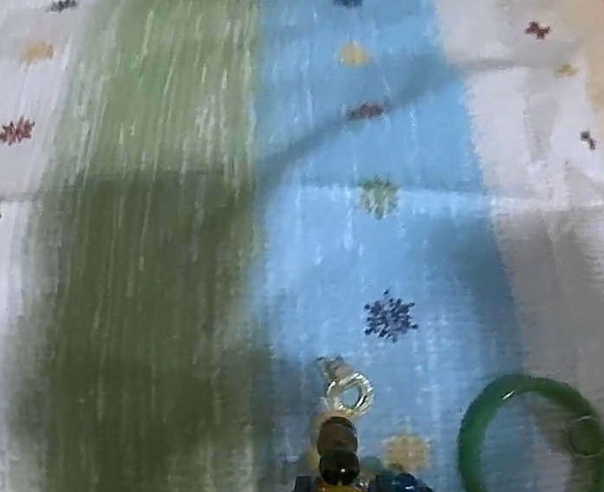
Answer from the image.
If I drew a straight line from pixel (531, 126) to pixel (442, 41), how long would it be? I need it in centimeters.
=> 8 centimeters
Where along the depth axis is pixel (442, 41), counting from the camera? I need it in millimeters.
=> 325 millimeters
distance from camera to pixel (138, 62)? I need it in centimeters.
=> 28 centimeters
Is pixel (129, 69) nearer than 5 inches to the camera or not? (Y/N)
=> N
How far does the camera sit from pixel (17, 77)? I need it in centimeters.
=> 27 centimeters
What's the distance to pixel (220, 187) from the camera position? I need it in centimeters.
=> 24 centimeters
